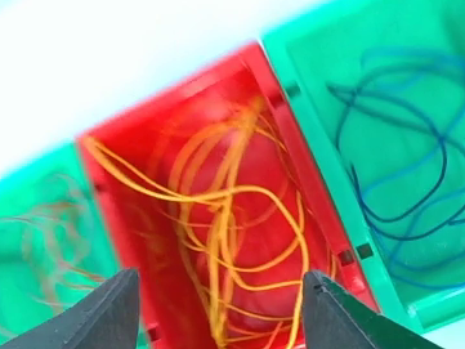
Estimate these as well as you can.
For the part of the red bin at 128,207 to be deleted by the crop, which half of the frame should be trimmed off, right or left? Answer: Left
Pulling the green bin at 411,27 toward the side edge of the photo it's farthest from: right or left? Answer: Left
